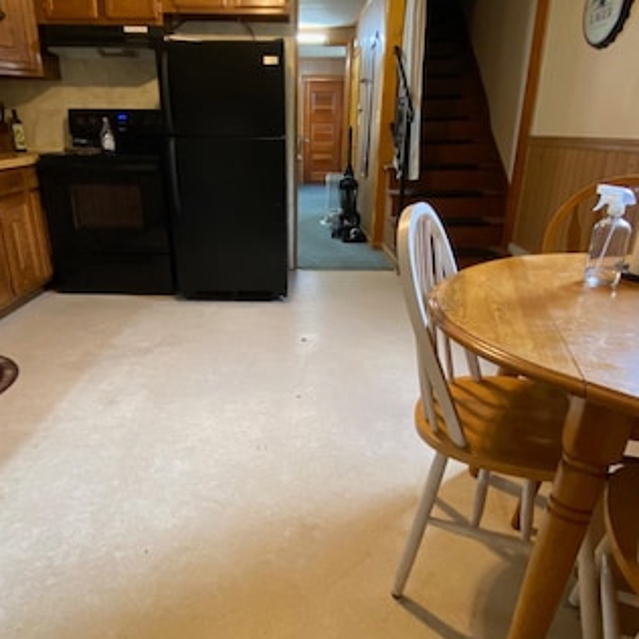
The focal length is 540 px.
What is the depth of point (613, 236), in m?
1.265
